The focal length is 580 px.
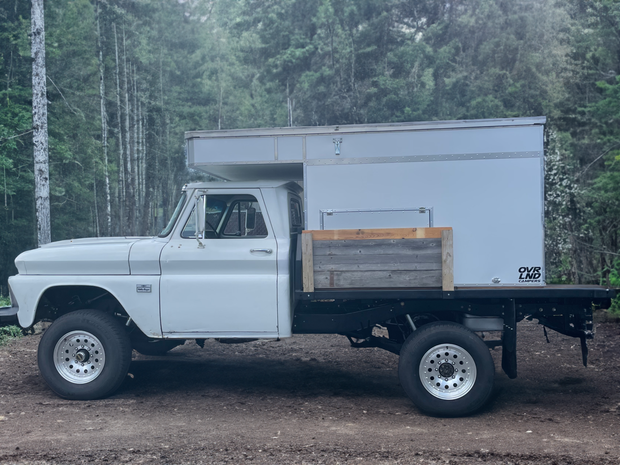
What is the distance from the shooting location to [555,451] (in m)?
4.83

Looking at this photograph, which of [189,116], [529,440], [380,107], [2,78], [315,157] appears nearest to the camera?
[529,440]

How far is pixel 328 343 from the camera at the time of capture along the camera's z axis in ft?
33.8

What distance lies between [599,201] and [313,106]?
15.0 meters

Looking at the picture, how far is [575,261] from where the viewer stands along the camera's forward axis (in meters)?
23.0

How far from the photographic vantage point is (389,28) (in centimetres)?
3072

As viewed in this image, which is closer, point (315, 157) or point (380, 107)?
point (315, 157)

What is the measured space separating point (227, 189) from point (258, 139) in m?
0.68

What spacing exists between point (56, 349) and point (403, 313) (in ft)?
12.5

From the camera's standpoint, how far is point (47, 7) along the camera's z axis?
73.3ft

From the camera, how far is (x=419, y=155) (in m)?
6.03

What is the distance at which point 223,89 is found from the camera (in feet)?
133

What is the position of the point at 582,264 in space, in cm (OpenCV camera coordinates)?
(1079, 128, 2310)

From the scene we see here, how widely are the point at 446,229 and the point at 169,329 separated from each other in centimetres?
311

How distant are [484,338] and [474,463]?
8.58 ft

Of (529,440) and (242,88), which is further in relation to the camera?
(242,88)

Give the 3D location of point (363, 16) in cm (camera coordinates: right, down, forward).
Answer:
(284, -1142, 3074)

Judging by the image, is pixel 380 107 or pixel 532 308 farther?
pixel 380 107

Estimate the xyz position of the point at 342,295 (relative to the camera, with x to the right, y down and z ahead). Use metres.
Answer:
(0.34, 0.65, 5.96)

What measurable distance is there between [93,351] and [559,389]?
550 centimetres

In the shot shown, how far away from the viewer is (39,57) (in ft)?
43.5

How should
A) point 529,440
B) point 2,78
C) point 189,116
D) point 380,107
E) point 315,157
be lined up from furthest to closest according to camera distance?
point 189,116 > point 380,107 > point 2,78 > point 315,157 > point 529,440

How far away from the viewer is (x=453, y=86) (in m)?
29.0
